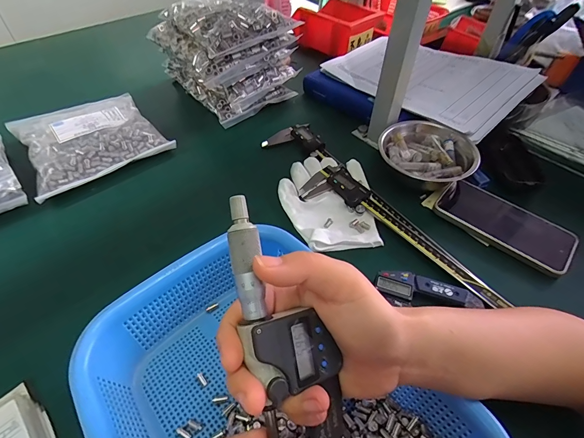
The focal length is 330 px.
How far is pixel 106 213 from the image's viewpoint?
43.8 centimetres

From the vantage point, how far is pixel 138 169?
49.4cm

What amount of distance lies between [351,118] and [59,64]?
2.015 feet

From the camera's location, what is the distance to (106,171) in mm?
471

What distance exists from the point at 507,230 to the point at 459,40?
44.6cm

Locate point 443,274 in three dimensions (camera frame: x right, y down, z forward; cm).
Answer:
(16.7, 6.2, 36.5)

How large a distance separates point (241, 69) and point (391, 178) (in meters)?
0.287

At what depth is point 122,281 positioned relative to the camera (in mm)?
385

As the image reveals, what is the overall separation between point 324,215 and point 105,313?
0.860ft

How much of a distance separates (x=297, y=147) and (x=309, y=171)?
0.190 ft

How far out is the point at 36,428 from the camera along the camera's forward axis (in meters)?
0.262

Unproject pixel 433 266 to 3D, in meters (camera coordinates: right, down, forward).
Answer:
(0.160, 0.054, 0.373)

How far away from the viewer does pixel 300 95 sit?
0.611 m

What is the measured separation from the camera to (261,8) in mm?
514

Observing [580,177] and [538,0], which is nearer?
[580,177]

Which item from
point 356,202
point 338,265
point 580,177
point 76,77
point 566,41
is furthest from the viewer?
point 76,77

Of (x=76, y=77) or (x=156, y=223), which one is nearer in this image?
(x=156, y=223)

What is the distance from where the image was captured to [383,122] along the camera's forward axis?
49.3 cm

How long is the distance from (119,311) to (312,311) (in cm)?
17.4

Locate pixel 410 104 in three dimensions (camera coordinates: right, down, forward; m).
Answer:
(0.192, -0.187, 0.537)

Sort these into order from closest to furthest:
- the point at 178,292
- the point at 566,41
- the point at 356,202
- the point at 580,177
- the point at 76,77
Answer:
the point at 178,292, the point at 356,202, the point at 580,177, the point at 566,41, the point at 76,77

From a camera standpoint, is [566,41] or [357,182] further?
[566,41]

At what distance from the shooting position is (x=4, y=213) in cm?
41.6
